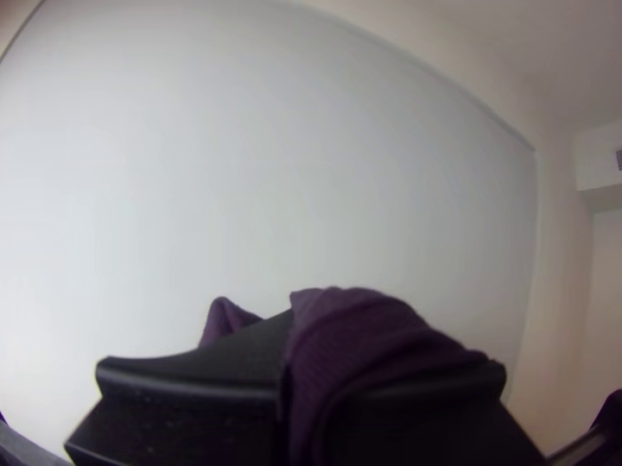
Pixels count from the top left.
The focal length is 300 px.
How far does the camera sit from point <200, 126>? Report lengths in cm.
About 56.3cm.

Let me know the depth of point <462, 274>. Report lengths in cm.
I'd say 76.6cm.

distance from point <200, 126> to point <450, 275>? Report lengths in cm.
It's about 72.1cm.

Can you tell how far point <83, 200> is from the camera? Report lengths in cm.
Point <83, 200> sits about 46.2cm away.

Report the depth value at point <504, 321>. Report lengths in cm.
Approximately 83.1cm.

